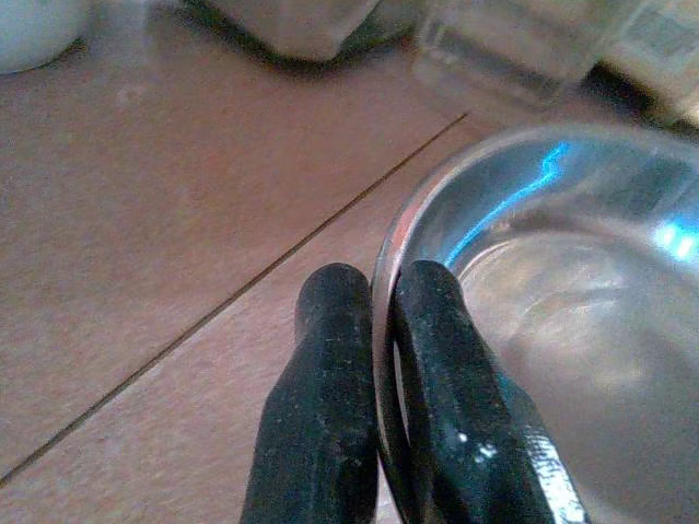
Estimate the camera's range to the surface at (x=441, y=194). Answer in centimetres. about 12.6 centimeters
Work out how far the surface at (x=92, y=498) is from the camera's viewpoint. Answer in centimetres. about 9.5 centimeters
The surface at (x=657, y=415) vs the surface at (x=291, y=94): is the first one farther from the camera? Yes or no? no
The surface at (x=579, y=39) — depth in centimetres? about 18.9 centimeters
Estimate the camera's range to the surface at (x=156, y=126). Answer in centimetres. about 16.3 centimeters
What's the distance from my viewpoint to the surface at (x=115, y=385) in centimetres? about 11.0 centimeters
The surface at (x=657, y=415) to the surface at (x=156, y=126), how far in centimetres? about 19.1 centimeters
